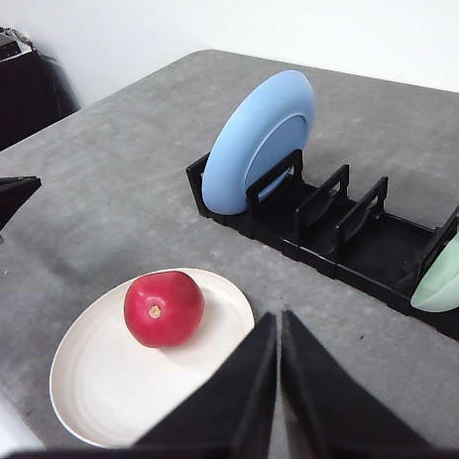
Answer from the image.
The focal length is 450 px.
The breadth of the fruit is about 7.6 cm.
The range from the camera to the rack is 52.4 cm.
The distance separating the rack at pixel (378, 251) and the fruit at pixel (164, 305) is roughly 25.1 cm.
